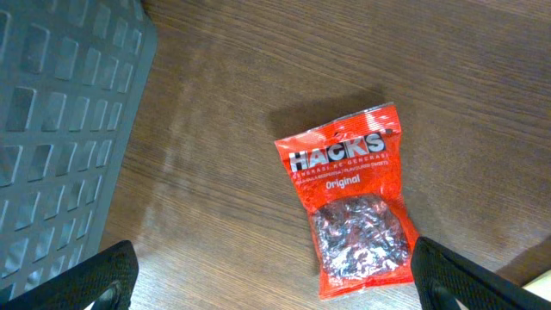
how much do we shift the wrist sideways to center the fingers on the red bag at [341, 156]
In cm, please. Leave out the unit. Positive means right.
+6.0

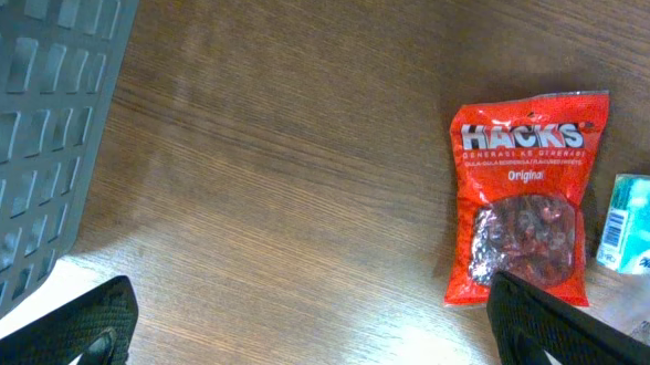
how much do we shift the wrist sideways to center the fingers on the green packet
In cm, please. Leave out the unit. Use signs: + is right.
+24.3

